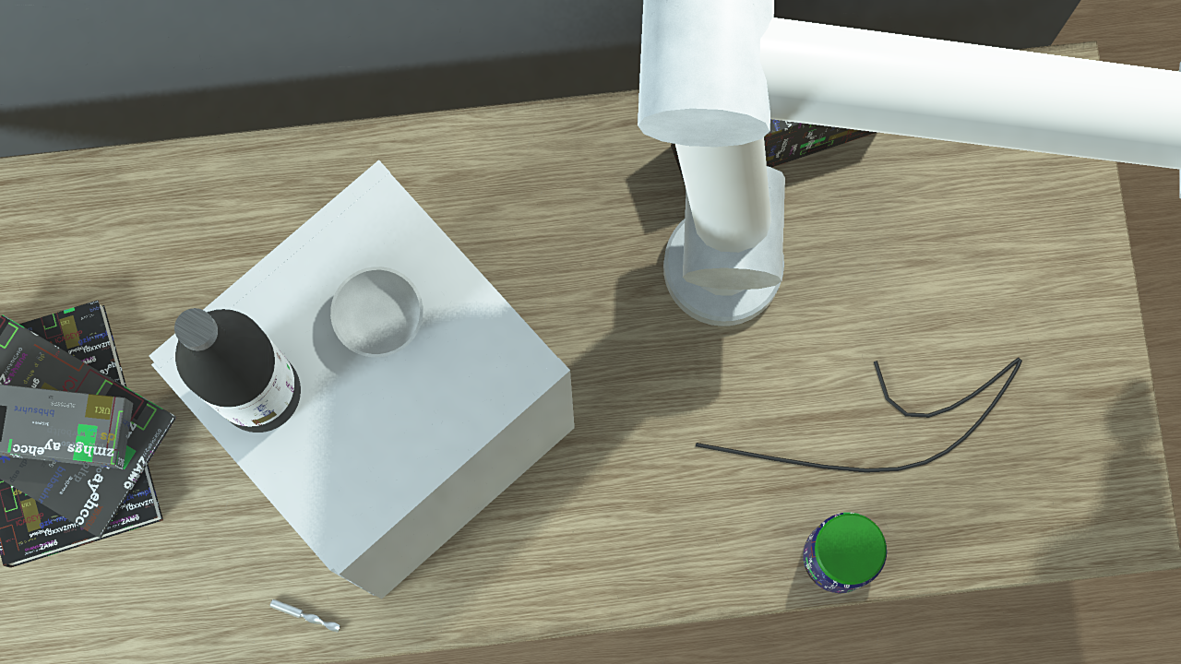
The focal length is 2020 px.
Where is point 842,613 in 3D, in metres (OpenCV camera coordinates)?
(0.350, 0.391, 2.798)

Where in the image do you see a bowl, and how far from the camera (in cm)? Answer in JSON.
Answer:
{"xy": [376, 312], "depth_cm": 184.0}

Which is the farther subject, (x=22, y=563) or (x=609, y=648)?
(x=609, y=648)

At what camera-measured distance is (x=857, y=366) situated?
2203 mm

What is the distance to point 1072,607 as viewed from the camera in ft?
9.181

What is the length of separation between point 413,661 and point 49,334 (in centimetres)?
82.9

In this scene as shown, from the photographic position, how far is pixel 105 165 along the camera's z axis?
7.379 ft

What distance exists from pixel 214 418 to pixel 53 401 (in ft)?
1.199

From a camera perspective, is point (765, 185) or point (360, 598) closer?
point (765, 185)

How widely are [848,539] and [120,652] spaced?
0.780 metres

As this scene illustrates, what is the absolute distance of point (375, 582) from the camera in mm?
2013

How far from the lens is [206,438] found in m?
2.190

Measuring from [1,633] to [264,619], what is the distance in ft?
0.921

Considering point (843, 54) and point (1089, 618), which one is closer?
point (843, 54)

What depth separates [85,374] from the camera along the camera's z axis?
2162 mm

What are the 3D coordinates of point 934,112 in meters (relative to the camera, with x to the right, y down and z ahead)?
(0.262, -0.168, 1.537)

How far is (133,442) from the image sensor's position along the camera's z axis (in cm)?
214.7

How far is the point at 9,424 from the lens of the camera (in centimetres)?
211.2
